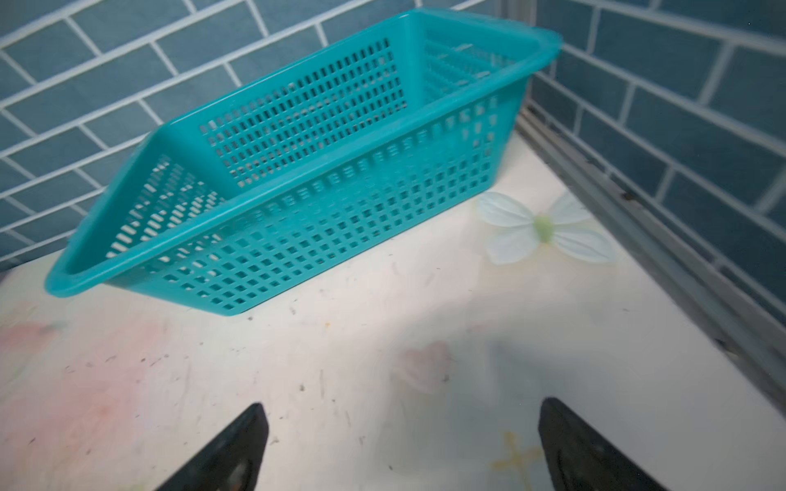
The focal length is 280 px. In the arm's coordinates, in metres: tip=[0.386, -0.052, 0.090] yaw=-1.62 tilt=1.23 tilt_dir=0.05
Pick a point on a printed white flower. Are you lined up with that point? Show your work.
Printed white flower: pixel (543, 227)
Going straight down, the gripper lands at: (435, 454)
Error right in the image ≈ 0.101 m
Error up in the image ≈ 0.140 m
Image right, in the arm's axes = (cos(yaw), sin(yaw)) = (cos(-1.62), sin(-1.62)) = (-0.049, -0.999)
Image up, in the arm's axes = (-sin(yaw), cos(yaw)) = (0.999, -0.049)
Move = error right × image right + error up × image up = 0.101 × (-0.049, -0.999) + 0.140 × (0.999, -0.049) = (0.135, -0.108) m
New position = tip + move = (0.386, -0.052) + (0.135, -0.108) = (0.521, -0.160) m
Length of the move = √(0.135² + (-0.108)²) = 0.173 m
Lined up (within 0.02 m)? 0.173 ≥ 0.02, so no
